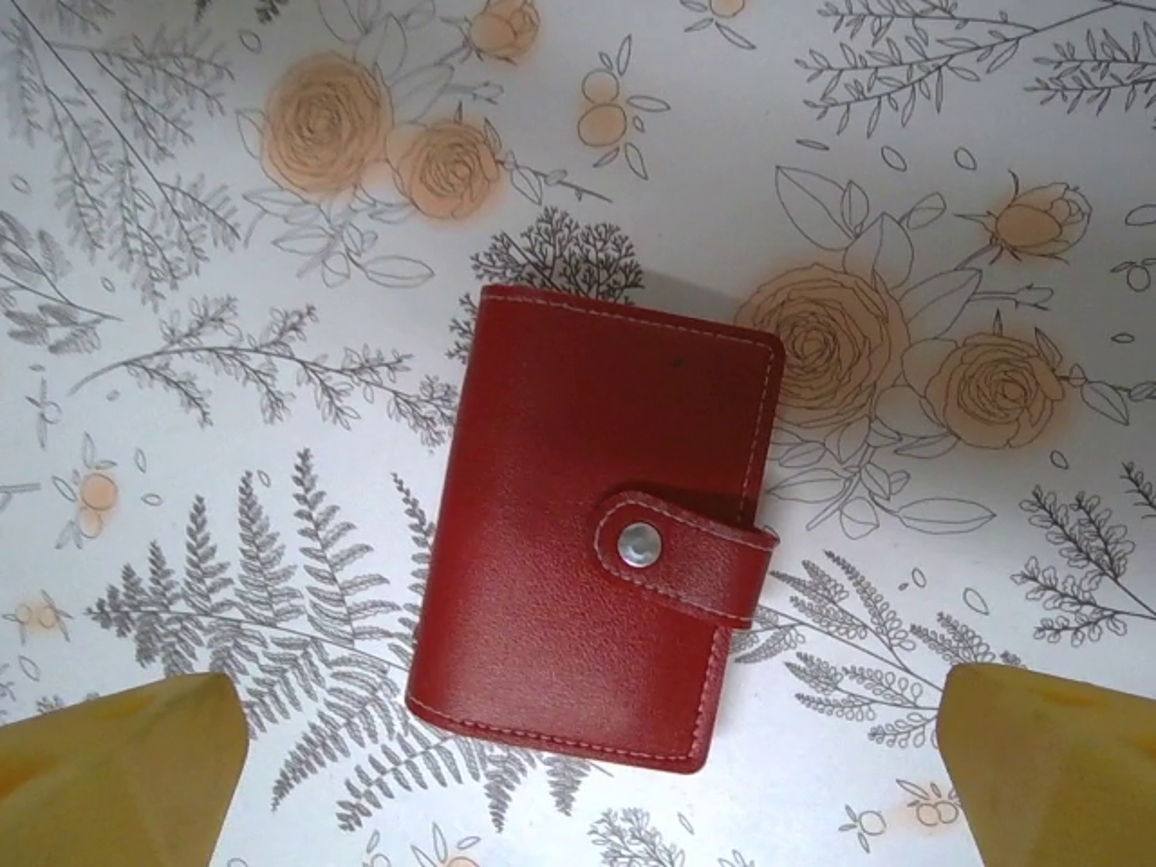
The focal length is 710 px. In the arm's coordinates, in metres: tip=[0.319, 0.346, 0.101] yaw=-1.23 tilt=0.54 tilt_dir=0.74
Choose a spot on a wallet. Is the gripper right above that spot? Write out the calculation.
Wallet: pixel (600, 559)
Going straight down, the gripper lands at: (654, 609)
Gap right in the picture ≈ -0.011 m
Gap up in the picture ≈ 0.010 m
Picture right, in the arm's axes = (cos(yaw), sin(yaw)) = (cos(-1.23), sin(-1.23)) = (0.334, -0.942)
Picture up, in the arm's axes = (-sin(yaw), cos(yaw)) = (0.942, 0.334)
Move = gap right × picture right + gap up × picture up = -0.011 × (0.334, -0.942) + 0.010 × (0.942, 0.334) = (0.006, 0.014) m
Target = tip + move = (0.319, 0.346) + (0.006, 0.014) = (0.325, 0.360) m
Length of the move = √(0.006² + 0.014²) = 0.015 m
Lined up (within 0.02 m)? 0.015 < 0.02, so yes
